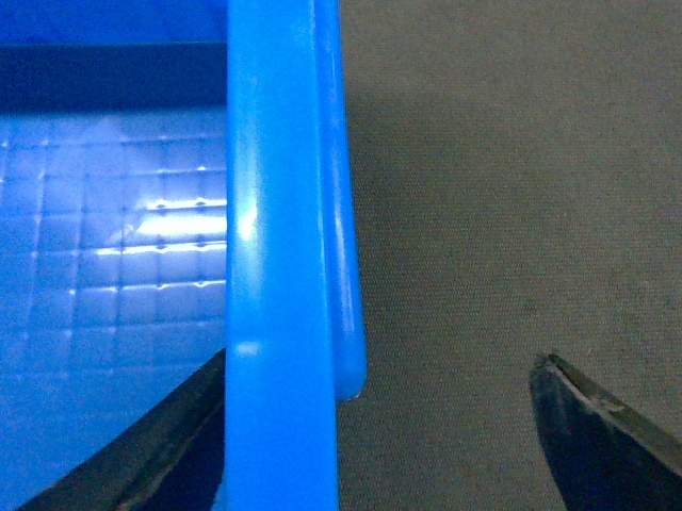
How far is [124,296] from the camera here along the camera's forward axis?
0.222 meters

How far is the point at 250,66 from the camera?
0.237 feet

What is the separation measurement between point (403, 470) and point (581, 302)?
0.136 metres

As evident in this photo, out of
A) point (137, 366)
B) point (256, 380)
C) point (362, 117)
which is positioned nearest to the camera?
point (256, 380)

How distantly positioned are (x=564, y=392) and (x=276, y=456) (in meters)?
0.059

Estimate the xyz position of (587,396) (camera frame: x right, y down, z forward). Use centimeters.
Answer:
(4.6, 2.6, 8.3)

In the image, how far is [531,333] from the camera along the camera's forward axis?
23.6 cm

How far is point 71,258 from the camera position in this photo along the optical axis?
0.226 meters

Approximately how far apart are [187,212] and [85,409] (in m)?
0.111

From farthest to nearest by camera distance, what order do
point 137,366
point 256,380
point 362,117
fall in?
point 362,117, point 137,366, point 256,380

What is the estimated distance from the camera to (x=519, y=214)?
256 millimetres

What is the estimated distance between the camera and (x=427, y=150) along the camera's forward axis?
26.4cm

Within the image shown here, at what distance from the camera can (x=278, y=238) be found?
0.068 metres

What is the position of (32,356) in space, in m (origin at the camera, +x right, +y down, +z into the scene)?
(-0.160, 0.046, 0.213)

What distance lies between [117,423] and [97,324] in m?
0.051

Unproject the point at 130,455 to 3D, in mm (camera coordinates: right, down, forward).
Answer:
(-34, 29, 65)

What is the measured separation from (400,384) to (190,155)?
6.81 inches

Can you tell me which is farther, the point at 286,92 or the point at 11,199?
the point at 11,199

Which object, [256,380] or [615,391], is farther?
[615,391]

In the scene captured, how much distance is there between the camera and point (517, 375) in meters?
0.229

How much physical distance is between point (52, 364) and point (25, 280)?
1.89 inches

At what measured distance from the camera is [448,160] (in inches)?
10.38

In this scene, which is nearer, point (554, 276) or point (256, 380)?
point (256, 380)
